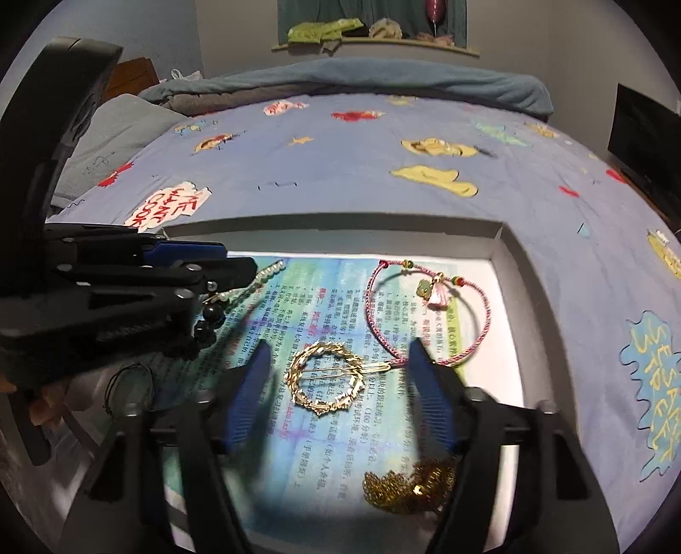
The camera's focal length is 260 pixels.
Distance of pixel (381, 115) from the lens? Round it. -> 0.53 meters.
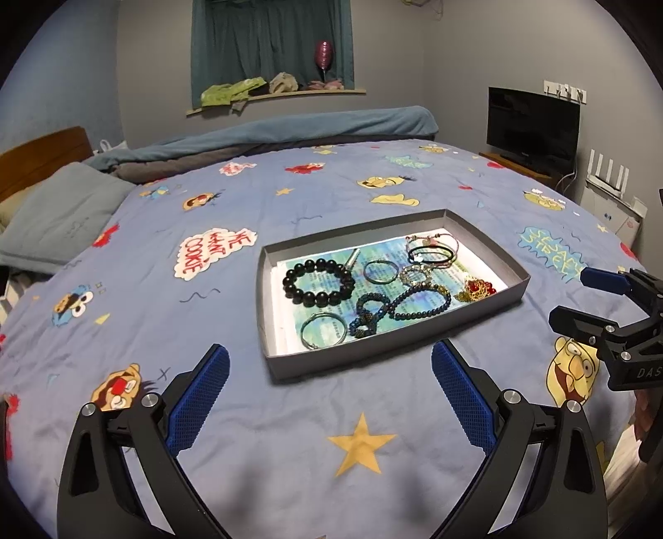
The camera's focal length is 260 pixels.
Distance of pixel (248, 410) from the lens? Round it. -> 0.18 meters.
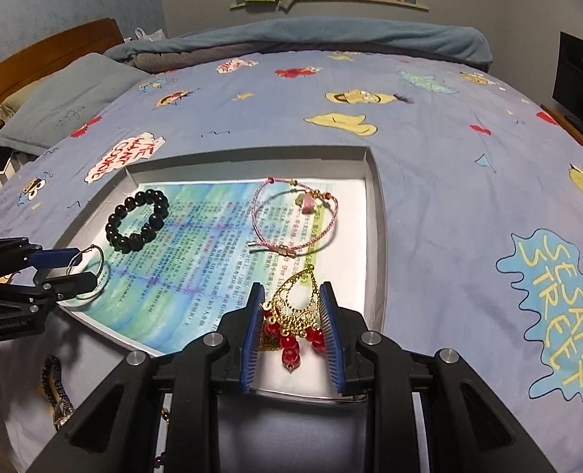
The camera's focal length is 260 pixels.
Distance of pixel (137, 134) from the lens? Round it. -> 0.42 meters.
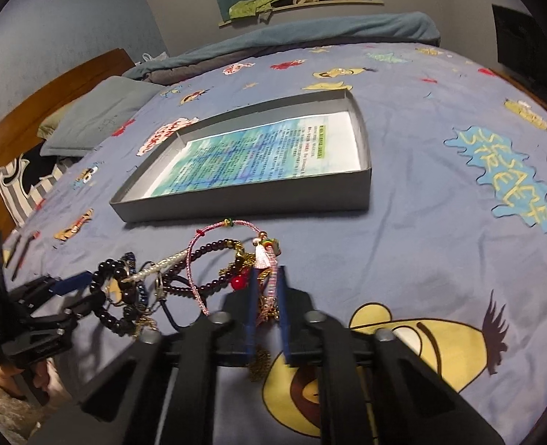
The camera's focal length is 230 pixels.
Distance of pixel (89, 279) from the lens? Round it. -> 0.18 meters.
